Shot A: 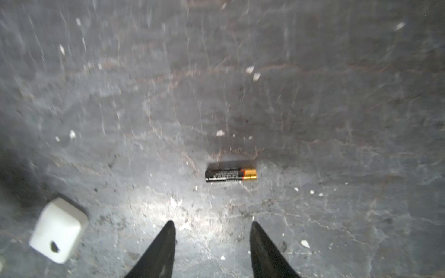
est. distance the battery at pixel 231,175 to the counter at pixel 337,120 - 10cm
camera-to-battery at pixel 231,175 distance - 14cm
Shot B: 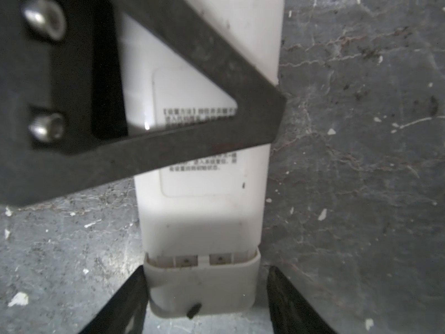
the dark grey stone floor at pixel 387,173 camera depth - 11cm
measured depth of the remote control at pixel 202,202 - 7cm
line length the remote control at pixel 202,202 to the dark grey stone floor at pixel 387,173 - 11cm
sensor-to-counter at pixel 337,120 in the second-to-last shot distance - 13cm
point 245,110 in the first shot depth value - 13cm
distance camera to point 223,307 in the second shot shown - 9cm
